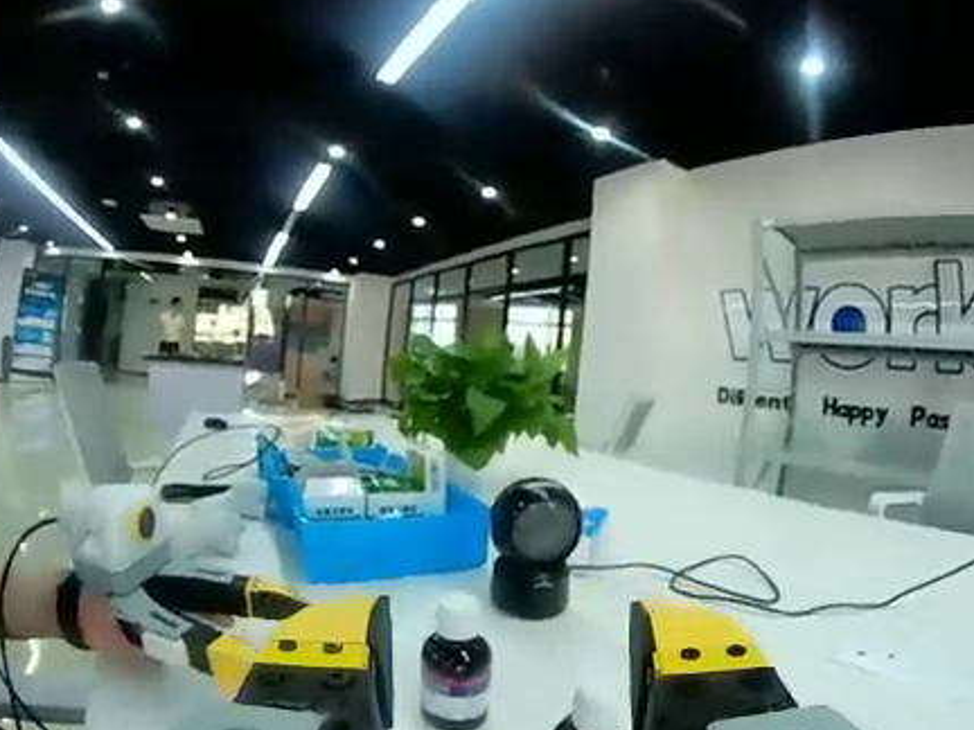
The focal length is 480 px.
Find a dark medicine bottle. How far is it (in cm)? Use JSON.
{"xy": [454, 654], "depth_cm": 25.8}
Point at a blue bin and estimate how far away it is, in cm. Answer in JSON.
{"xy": [364, 550], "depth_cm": 46.3}
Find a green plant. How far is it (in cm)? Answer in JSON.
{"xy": [474, 395], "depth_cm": 77.9}
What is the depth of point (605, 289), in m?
3.439
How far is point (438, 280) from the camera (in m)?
6.237
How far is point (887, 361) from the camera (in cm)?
197.4
